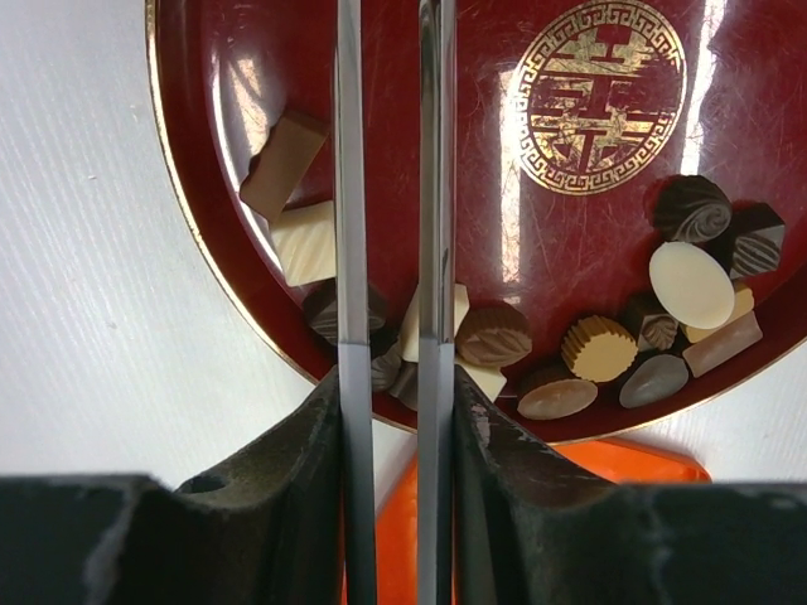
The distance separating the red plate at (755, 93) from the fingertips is 18.1 centimetres.
